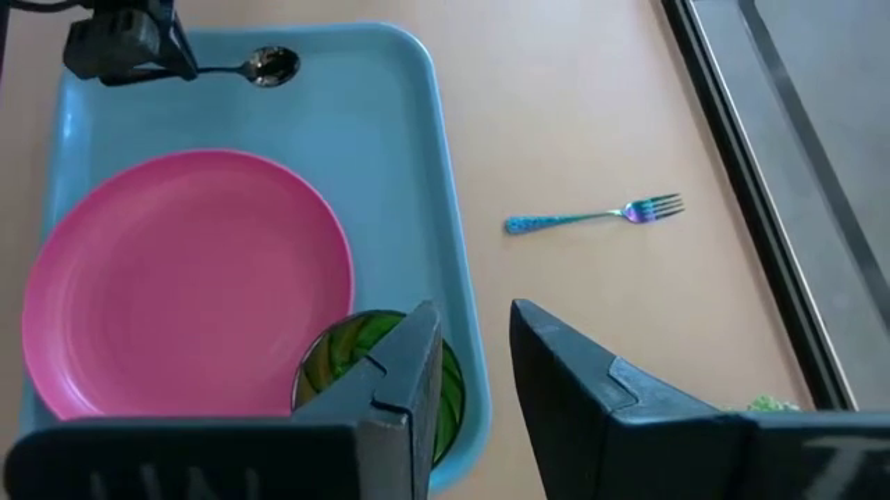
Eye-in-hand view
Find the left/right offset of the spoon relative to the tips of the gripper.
left: 7.3 inches
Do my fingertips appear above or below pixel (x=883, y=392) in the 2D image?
above
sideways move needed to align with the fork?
right: 8.2 inches
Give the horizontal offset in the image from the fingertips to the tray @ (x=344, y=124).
left: 4.3 inches
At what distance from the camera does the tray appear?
17.9 inches
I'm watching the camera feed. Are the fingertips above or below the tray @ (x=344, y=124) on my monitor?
below
